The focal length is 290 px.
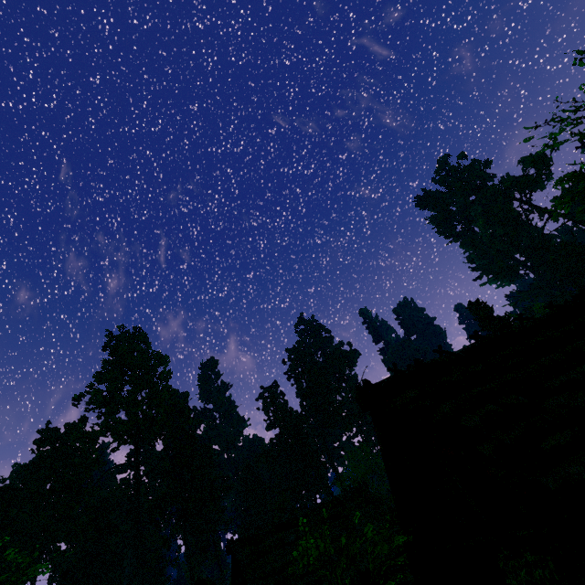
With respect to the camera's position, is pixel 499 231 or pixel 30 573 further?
pixel 499 231

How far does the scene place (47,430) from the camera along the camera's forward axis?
173ft

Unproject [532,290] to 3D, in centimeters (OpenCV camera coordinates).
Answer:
(6352, -60, 7744)

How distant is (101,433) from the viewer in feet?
155

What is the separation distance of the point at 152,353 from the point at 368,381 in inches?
2353

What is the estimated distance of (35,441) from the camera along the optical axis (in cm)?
5175

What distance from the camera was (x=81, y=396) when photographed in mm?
48500

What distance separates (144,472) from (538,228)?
342ft

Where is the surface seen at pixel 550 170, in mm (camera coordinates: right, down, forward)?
(53769, -25409, 60906)

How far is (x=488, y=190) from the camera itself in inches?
2707

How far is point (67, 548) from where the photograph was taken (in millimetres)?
58438

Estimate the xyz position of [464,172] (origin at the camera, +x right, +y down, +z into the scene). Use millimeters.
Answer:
(44621, -31129, 75750)

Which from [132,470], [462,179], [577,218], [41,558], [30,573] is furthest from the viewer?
[462,179]

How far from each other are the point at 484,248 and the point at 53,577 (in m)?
128

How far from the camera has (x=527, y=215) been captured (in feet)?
232

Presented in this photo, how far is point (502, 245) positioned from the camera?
6675 centimetres

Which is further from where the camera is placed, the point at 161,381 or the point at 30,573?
the point at 161,381

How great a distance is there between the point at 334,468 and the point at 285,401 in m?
17.5

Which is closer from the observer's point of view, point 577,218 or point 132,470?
point 577,218

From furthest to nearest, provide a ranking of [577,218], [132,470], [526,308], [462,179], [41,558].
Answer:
[462,179] > [526,308] > [132,470] > [577,218] > [41,558]

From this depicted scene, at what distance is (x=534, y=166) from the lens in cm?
5991

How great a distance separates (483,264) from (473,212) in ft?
45.2

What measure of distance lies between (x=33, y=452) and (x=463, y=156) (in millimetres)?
111863
